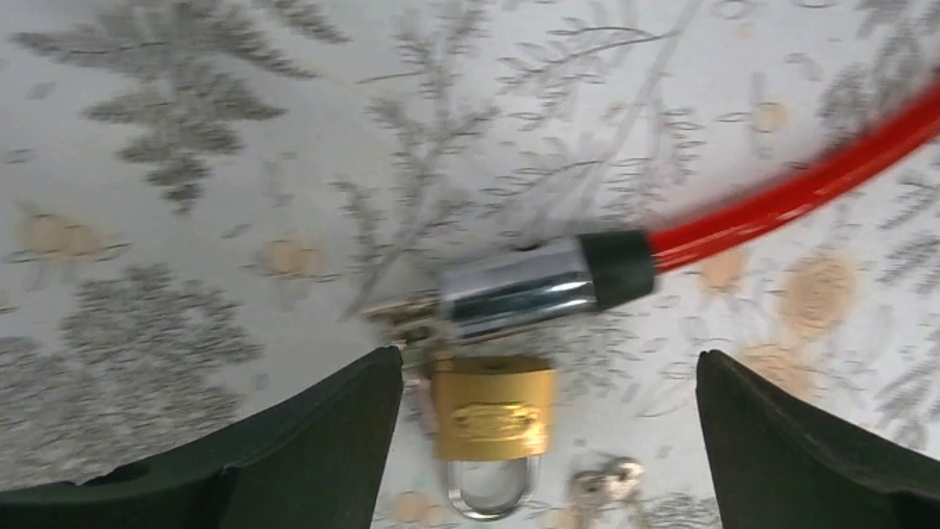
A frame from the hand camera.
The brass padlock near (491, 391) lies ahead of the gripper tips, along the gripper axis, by 0.4 inches.
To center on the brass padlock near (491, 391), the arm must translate left.
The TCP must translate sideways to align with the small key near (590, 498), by 0.5 inches to the right.
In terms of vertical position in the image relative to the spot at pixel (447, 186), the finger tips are further down.
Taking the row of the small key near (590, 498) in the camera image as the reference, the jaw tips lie above it.
